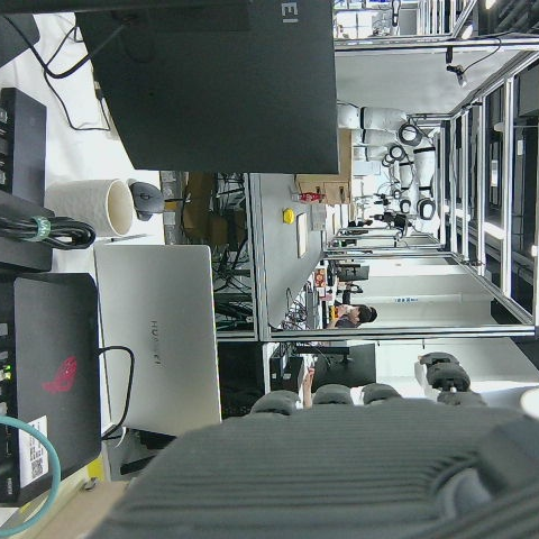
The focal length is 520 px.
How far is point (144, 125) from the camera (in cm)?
76.8
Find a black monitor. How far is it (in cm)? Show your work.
Pixel: (210, 79)
Endpoints: (98, 87), (335, 87)
Size in the image = 335 - 98 = 237 px
True size ≈ 33.4 cm
Depth = focal length * true size / size in the image = 520 * 33.4 / 237 = 73.3 cm
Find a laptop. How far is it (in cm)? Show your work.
Pixel: (155, 337)
Endpoints: (152, 244), (165, 434)
Size in the image = sqrt((165 - 152)^2 + (434 - 244)^2) = 190 px
True size ≈ 33.0 cm
Depth = focal length * true size / size in the image = 520 * 33.0 / 190 = 90.3 cm
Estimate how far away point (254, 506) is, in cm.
8.1
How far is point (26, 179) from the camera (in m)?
0.67
